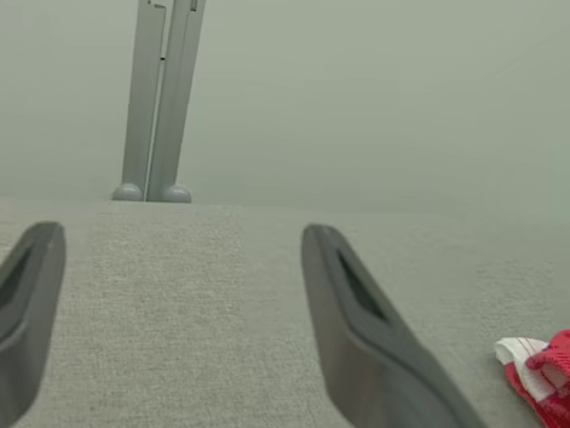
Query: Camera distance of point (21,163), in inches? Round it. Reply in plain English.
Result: Close to 27 in.
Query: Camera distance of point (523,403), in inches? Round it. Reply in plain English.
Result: Close to 13 in.
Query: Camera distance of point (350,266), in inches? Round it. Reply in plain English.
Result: Close to 4 in.
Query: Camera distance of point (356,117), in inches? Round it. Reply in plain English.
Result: Close to 32 in.
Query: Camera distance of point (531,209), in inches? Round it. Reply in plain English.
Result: Close to 38 in.
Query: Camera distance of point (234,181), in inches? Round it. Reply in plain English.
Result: Close to 31 in.
